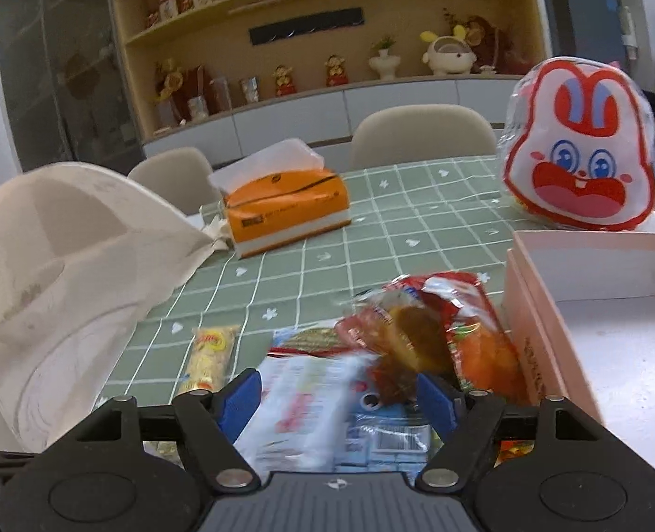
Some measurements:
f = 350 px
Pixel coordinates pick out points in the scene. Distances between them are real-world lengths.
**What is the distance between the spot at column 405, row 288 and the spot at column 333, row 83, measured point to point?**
53.2 in.

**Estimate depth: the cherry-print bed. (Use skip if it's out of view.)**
skip

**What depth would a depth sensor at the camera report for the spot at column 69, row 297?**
15.3 in.

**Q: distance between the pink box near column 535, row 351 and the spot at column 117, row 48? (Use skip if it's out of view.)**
64.6 in.

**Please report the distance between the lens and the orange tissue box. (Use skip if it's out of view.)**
16.6 in.

